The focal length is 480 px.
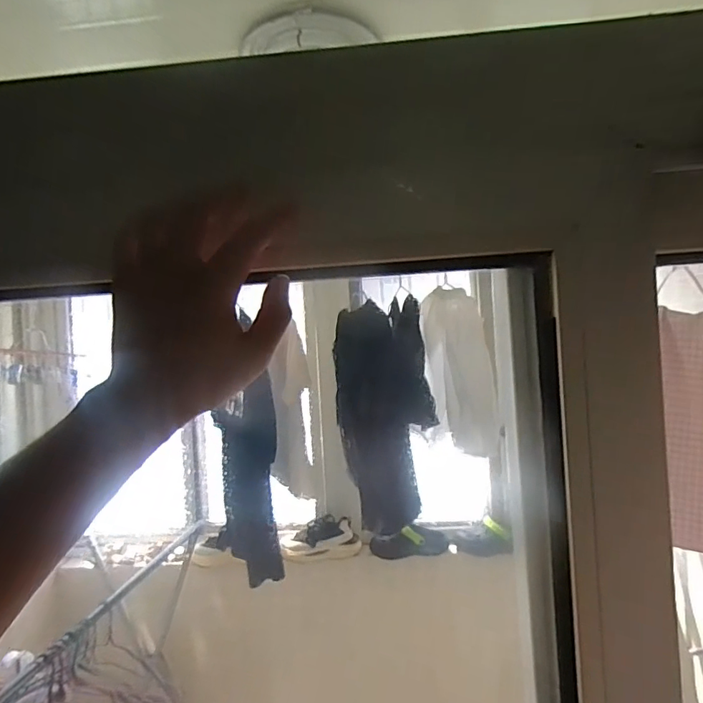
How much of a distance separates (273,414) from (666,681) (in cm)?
104.4

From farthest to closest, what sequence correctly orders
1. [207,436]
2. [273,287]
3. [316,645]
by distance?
[207,436] → [316,645] → [273,287]

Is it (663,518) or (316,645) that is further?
(316,645)

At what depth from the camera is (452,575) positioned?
5.715 feet

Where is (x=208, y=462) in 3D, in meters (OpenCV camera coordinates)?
(-0.581, 0.450, 1.963)

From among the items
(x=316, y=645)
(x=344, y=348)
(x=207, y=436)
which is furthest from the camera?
(x=207, y=436)

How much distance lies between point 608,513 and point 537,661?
13.5 centimetres

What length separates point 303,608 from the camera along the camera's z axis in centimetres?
174.9

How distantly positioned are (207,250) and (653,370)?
30.5 centimetres

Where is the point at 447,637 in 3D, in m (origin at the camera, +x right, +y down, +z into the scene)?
(0.343, 1.025, 1.730)

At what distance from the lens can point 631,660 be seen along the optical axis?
331 mm

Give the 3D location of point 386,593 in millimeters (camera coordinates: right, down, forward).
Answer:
(129, 878, 1754)

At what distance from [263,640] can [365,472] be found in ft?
2.83

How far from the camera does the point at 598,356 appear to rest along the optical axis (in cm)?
32.7

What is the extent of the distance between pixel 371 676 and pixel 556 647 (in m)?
1.67

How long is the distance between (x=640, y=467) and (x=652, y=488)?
17 mm

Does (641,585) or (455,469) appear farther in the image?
(455,469)

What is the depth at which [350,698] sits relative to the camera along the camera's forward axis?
1726 millimetres

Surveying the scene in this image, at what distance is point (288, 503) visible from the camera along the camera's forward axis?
5.877 feet

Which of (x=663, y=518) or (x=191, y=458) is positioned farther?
(x=191, y=458)

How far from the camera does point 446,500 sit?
5.192 feet

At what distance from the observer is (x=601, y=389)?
1.080 feet

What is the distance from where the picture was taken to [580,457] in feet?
1.09
